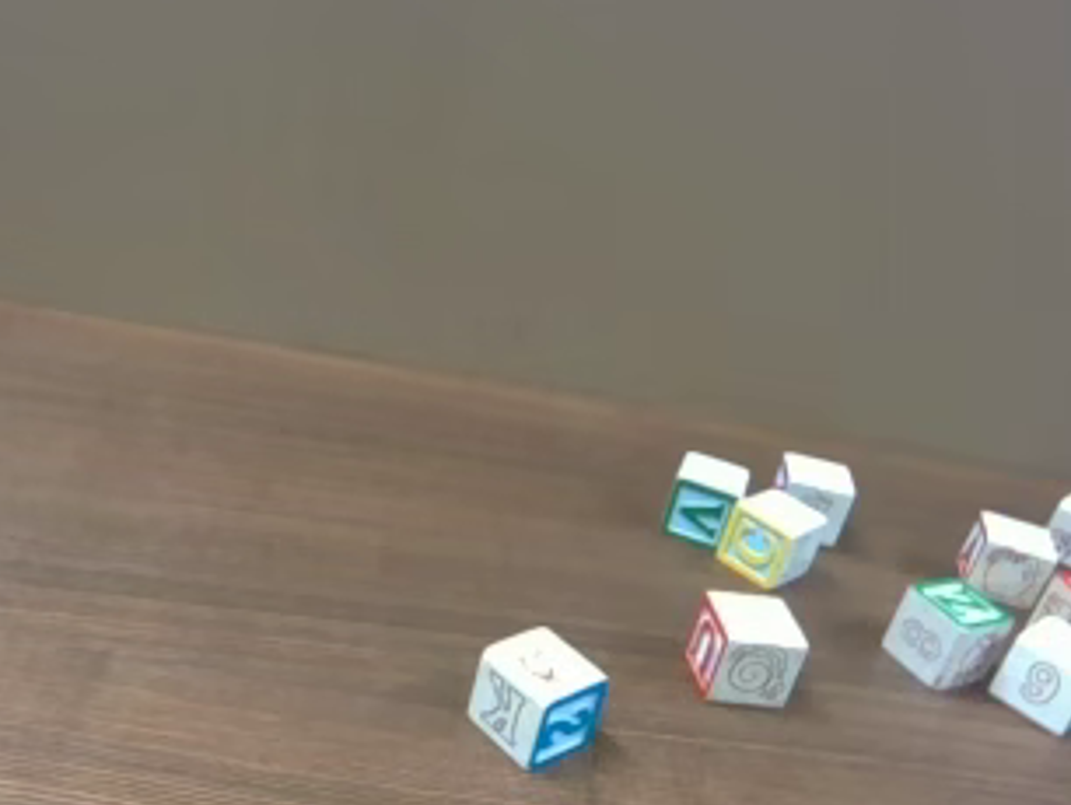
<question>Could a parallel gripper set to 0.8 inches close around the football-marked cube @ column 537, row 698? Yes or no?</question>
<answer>No.</answer>
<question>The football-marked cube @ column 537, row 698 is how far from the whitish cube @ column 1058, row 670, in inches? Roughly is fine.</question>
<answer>9 inches.</answer>
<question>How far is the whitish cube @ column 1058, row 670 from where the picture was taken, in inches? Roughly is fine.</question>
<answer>17 inches.</answer>
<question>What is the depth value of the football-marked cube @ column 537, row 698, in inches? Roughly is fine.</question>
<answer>14 inches.</answer>
